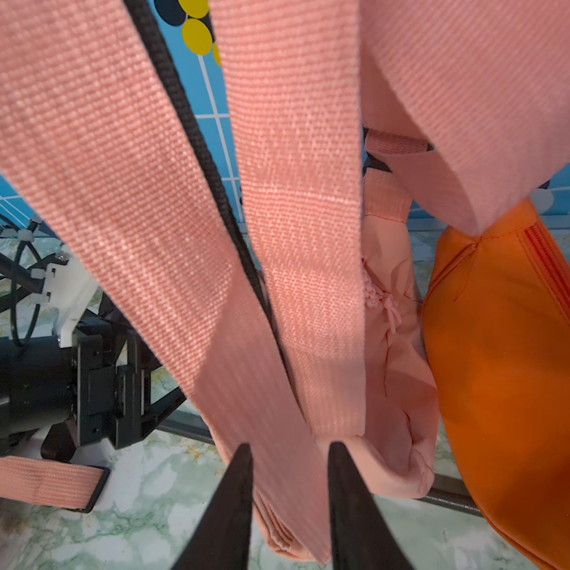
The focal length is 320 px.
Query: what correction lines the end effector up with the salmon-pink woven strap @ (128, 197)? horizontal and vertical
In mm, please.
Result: left by 36 mm, then up by 71 mm
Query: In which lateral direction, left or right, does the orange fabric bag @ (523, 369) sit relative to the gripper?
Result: right
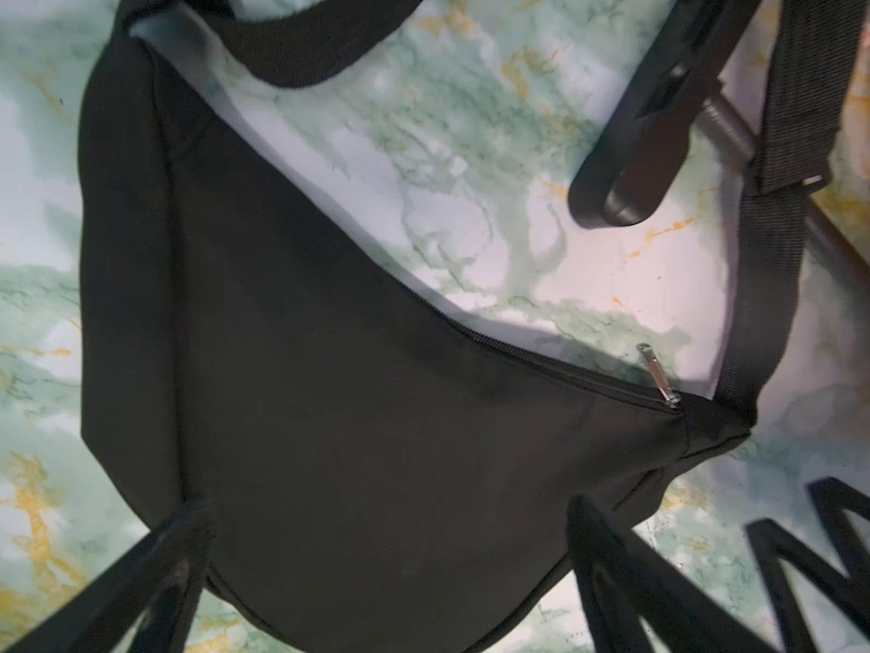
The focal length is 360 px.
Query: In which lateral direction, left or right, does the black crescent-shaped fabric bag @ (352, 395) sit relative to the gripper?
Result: left
